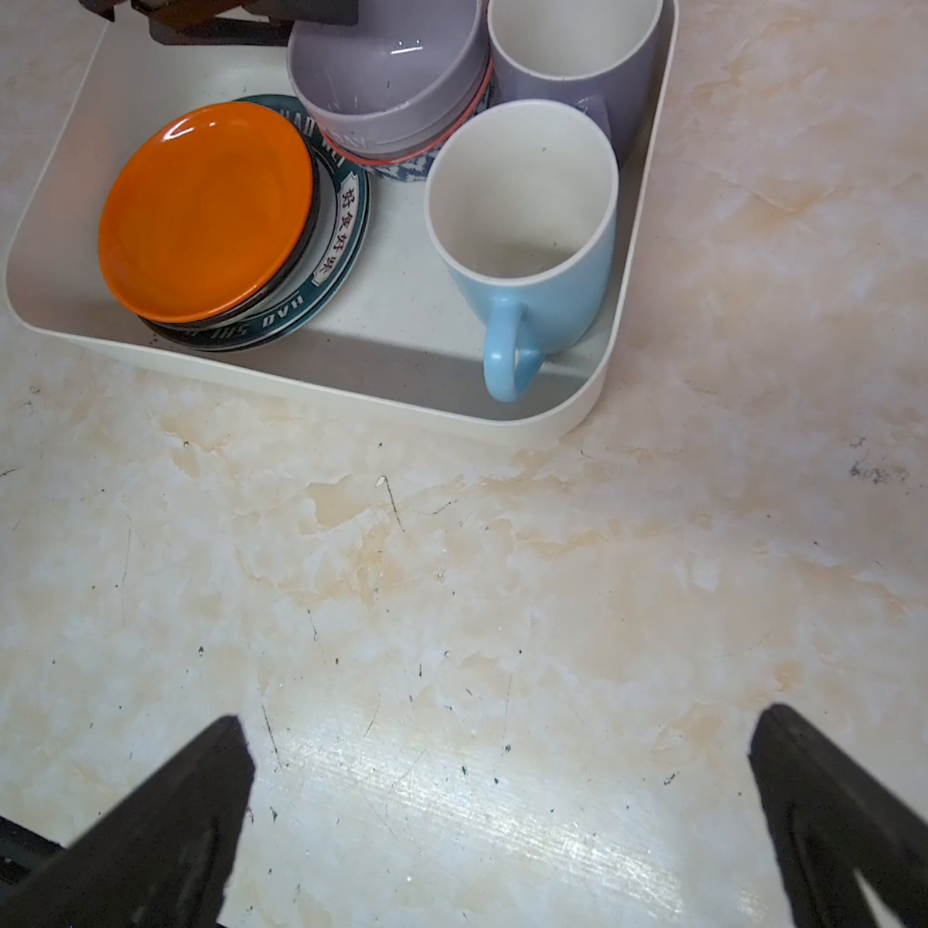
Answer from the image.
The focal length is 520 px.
If the glossy round orange plate at pixel (206, 214) were pushed a little toward the right edge of the frame, would it get farther from the centre?
(A) yes
(B) no
(B) no

With pixel rows counted downward from the top edge, which has the larger row number, the lavender mug at pixel (551, 40) or the light-blue mug at pixel (525, 182)?
(A) the light-blue mug
(B) the lavender mug
(A) the light-blue mug

If the camera rolled a half turn around its lens axis, which side of the image would the glossy round orange plate at pixel (206, 214) be on, left or right?
(A) left
(B) right
(B) right

